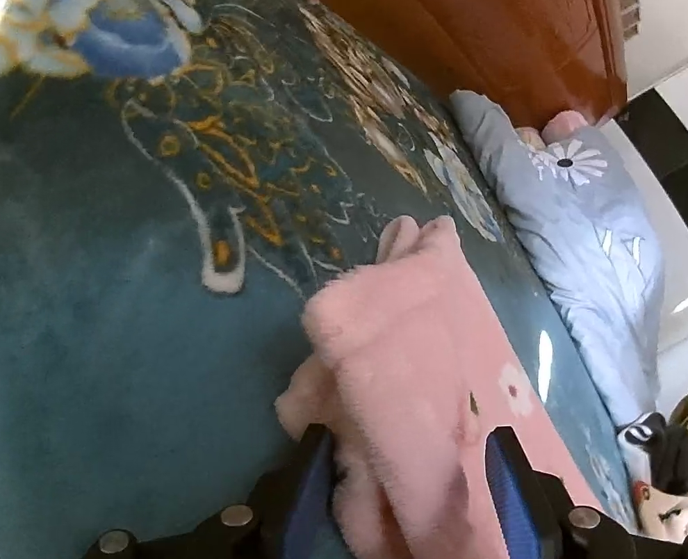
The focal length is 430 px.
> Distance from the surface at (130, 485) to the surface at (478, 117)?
They're about 840 mm apart.
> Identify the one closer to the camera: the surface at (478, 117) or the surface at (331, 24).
Closer: the surface at (331, 24)
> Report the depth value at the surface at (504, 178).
736 mm.
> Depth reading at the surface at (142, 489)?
80 mm or so.
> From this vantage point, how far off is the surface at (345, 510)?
It's roughly 111 mm from the lens.
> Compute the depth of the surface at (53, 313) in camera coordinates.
About 86 mm from the camera.
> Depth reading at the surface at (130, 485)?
79 mm.
